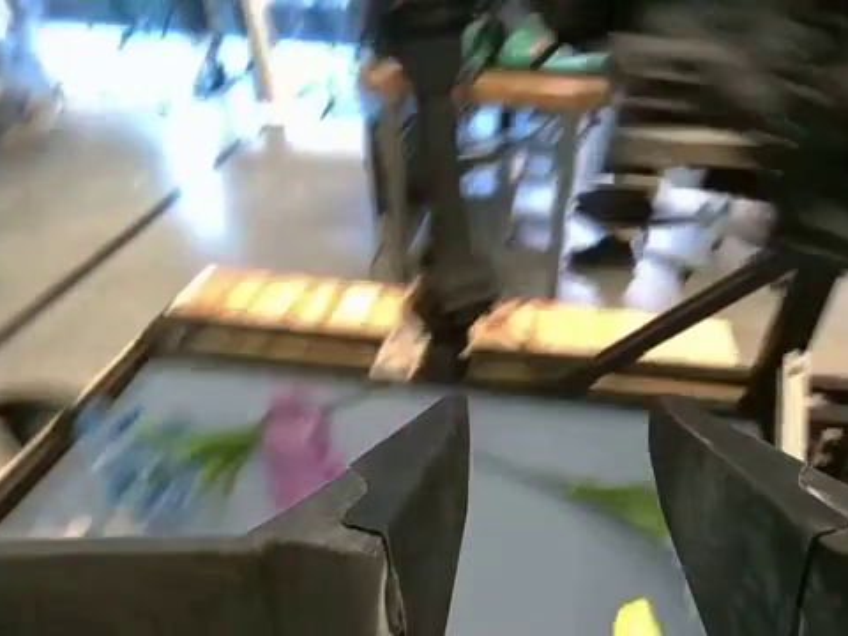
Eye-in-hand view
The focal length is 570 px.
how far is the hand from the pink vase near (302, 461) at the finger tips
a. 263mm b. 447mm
b.
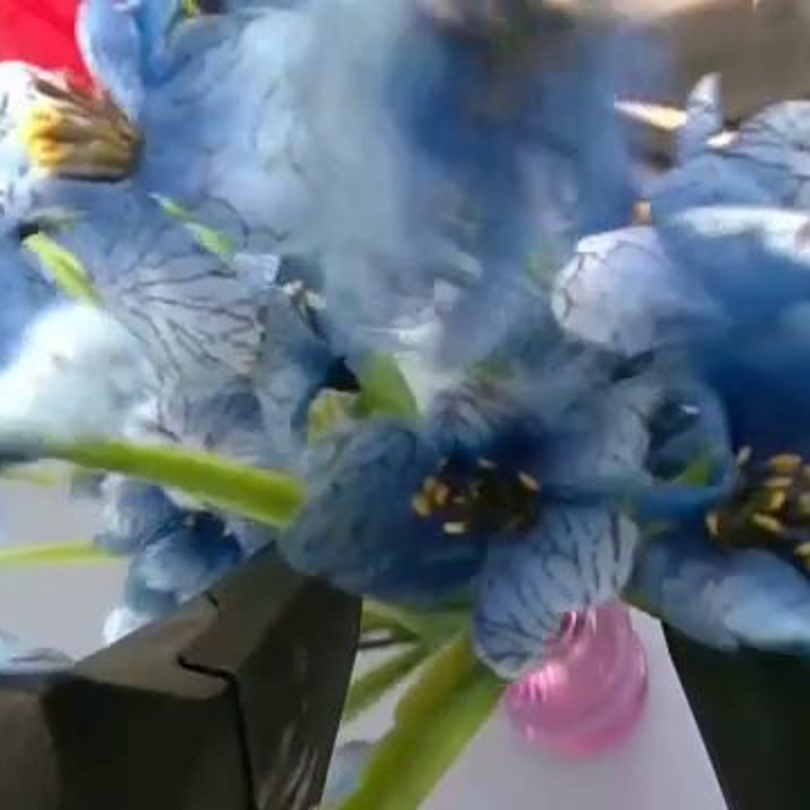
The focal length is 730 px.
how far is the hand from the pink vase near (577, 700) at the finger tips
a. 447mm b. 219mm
b.
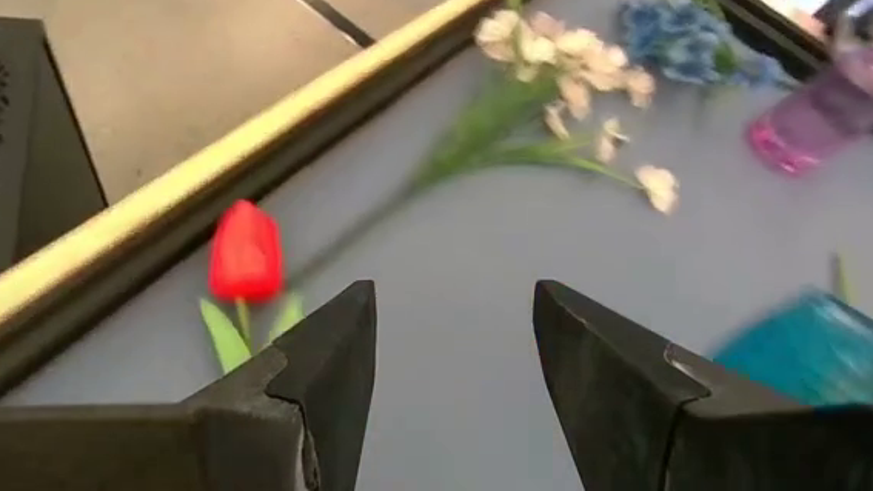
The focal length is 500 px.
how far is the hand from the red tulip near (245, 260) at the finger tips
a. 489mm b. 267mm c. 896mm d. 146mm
d.
